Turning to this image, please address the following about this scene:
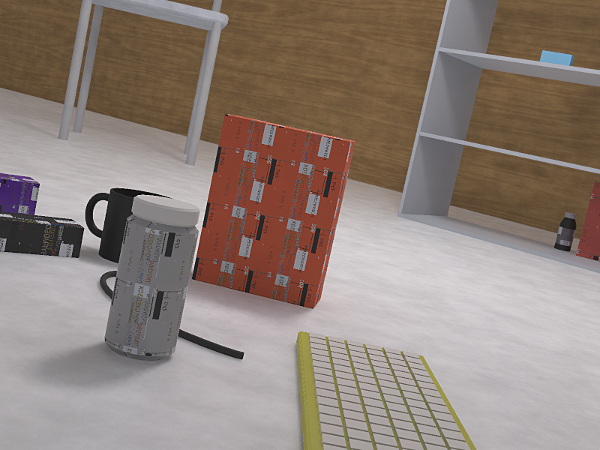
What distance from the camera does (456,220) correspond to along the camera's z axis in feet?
8.343

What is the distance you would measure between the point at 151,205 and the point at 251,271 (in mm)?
359

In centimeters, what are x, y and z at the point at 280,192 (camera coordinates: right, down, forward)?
(-2.3, -3.9, 102.0)

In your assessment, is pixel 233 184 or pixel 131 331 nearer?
pixel 131 331

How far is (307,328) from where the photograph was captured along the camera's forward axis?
0.932 m

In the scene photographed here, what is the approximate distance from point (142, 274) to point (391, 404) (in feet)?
0.742

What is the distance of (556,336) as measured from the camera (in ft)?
3.870

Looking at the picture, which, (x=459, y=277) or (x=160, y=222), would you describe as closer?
(x=160, y=222)

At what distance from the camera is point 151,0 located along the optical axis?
2483 millimetres

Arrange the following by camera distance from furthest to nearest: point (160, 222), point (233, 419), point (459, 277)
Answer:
1. point (459, 277)
2. point (160, 222)
3. point (233, 419)

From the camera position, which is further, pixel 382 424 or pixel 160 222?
pixel 160 222

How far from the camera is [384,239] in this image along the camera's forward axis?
5.964ft

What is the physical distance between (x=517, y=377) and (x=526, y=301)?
52.7 cm

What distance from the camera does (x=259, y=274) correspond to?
1034 mm

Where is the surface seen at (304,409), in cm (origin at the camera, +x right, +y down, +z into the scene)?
(0.3, 13.9, 64.4)

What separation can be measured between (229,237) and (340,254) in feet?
1.574

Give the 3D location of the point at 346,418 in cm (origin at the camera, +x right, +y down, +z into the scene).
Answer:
(3.4, 14.2, 62.4)

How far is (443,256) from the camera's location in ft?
5.730

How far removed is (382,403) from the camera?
0.678 m

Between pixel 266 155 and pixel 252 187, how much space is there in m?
0.042

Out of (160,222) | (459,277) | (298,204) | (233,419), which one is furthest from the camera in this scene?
(459,277)

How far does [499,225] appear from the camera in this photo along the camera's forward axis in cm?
281.3

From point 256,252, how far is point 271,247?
2.0 centimetres
